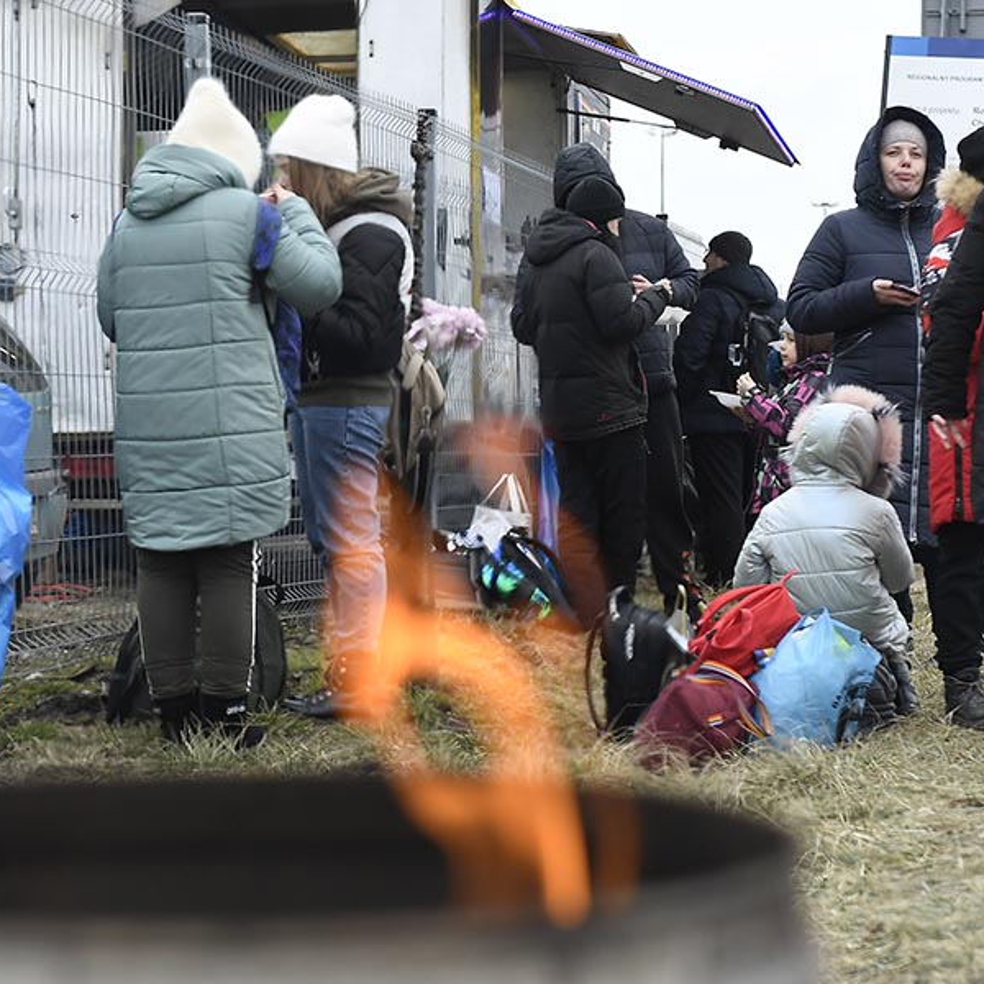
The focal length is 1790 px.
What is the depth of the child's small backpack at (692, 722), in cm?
501.2
